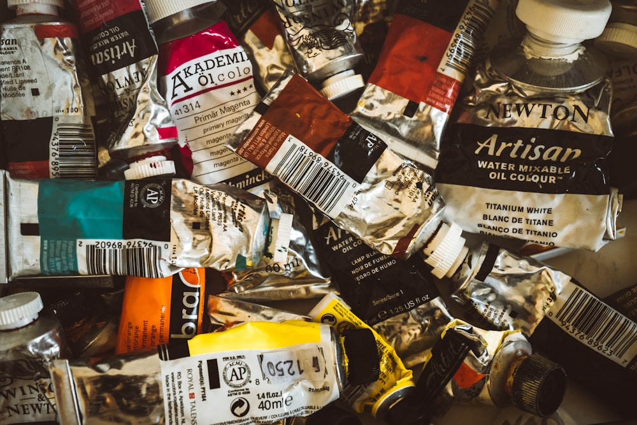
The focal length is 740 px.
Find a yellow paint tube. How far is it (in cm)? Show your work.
Pixel: (387, 355)
Edges: (326, 295), (393, 403)
Size in the image = √((393 - 326)² + (403 - 295)²) = 127 px
Physical size ≈ 4.6 cm
Distance from the camera = focal length × physical size / size in the image = 740 × 4.6 / 127 = 26.8 cm
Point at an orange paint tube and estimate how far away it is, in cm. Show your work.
Pixel: (161, 309)
Edges: (115, 346), (205, 281)
Size in the image = √((205 - 115)² + (346 - 281)²) = 111 px
Physical size ≈ 4.0 cm
Distance from the camera = focal length × physical size / size in the image = 740 × 4.0 / 111 = 26.7 cm
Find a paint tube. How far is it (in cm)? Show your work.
Pixel: (340, 167)
Edges: (256, 106), (432, 234)
Size in the image = √((432 - 256)² + (234 - 106)²) = 218 px
Physical size ≈ 7.8 cm
Distance from the camera = focal length × physical size / size in the image = 740 × 7.8 / 218 = 26.5 cm
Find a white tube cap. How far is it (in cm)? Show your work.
Pixel: (446, 250)
Edges: (437, 277), (455, 223)
Size in the image = √((455 - 437)² + (277 - 223)²) = 57 px
Physical size ≈ 2.1 cm
Distance from the camera = focal length × physical size / size in the image = 740 × 2.1 / 57 = 27.3 cm
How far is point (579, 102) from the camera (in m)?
0.27
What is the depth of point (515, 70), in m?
0.27
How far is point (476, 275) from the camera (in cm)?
27.8
